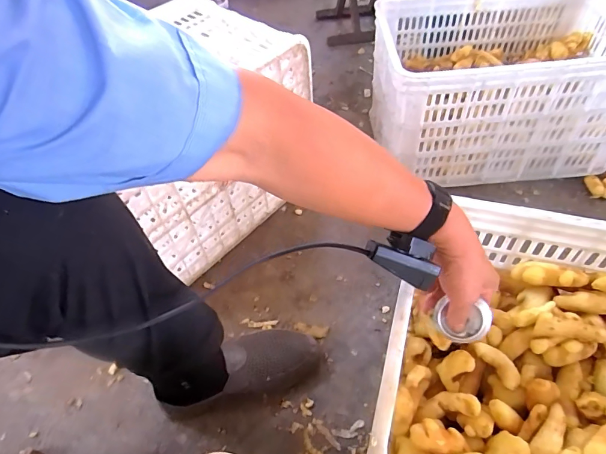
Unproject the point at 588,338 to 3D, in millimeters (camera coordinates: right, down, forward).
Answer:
(343, 134, 449)

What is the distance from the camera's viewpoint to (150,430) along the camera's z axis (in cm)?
62.7

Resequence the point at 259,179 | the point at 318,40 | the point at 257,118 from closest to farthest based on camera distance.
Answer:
the point at 257,118, the point at 259,179, the point at 318,40

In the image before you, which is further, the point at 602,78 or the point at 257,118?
the point at 602,78

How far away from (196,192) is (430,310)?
0.414 metres

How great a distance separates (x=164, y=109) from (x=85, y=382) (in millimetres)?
650

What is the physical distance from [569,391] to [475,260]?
0.779 feet

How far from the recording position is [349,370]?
65.2 cm

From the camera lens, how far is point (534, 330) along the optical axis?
462mm

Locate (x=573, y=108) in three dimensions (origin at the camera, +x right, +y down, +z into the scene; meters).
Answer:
(0.544, -0.237, 0.774)

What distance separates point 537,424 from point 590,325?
13.7 cm

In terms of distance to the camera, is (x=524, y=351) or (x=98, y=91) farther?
(x=524, y=351)

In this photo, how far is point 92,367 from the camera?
27.28 inches

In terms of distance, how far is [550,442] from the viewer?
15.87 inches

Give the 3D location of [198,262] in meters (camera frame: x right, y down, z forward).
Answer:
(-0.207, 0.072, 0.793)

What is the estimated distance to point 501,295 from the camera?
55.4 centimetres

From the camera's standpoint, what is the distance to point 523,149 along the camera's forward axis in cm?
85.4

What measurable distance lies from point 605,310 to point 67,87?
0.580 m

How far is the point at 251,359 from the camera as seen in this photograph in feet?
2.018

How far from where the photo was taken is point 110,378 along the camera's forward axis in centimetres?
68.0

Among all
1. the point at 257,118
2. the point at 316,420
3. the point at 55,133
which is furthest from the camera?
the point at 316,420

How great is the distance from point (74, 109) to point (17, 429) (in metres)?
0.683

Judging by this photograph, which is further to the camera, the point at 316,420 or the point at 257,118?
the point at 316,420
